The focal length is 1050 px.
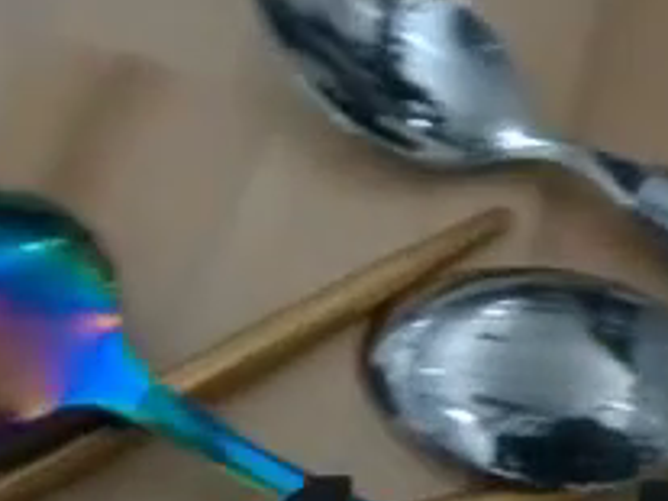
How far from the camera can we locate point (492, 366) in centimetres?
15.4

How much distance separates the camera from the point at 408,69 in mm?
174

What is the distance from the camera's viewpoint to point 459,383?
0.15m

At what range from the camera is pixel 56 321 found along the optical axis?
5.73 inches

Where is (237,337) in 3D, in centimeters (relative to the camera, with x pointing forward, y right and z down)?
(15.9, -1.4, 1.3)

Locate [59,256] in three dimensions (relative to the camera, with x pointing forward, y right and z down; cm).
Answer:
(15.1, -3.8, 0.1)

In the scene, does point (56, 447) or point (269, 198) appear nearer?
point (56, 447)

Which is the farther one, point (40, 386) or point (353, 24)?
point (353, 24)

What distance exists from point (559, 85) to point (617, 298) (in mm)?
47

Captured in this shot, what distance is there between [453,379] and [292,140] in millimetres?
53

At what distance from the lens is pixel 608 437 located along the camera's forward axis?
14.7 cm

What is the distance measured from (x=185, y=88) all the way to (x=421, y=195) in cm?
4.6

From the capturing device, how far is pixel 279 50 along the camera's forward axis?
0.18m

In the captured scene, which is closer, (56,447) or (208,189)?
(56,447)

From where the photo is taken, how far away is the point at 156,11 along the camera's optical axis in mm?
197

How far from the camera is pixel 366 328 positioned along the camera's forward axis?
163 millimetres

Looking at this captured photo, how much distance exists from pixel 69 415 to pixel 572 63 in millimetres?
108

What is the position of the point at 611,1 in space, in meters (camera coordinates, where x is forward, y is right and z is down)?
(0.199, 0.053, -0.047)

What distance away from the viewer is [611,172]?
169 mm

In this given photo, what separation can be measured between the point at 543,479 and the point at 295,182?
0.214 feet

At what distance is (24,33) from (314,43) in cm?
5.5
